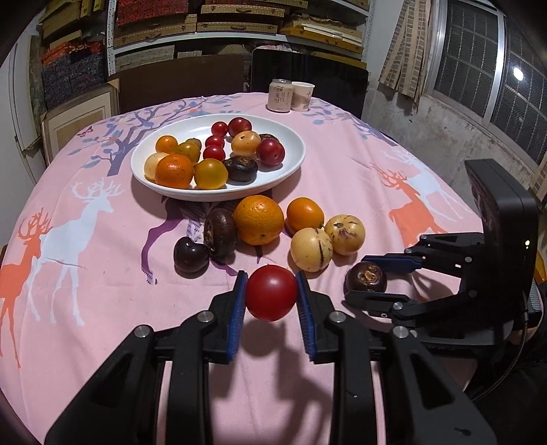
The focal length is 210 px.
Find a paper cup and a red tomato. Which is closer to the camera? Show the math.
Paper cup: pixel (302, 96), depth ≈ 50.7 cm
Red tomato: pixel (271, 292), depth ≈ 10.3 cm
Depths: 10.3 < 50.7
Closer to the camera: red tomato
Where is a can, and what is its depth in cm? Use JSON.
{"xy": [280, 95], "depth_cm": 47.8}
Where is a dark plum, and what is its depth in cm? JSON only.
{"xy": [191, 255], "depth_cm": 16.4}
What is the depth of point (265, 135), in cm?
30.7
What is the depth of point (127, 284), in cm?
15.4
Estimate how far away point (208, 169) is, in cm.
21.7
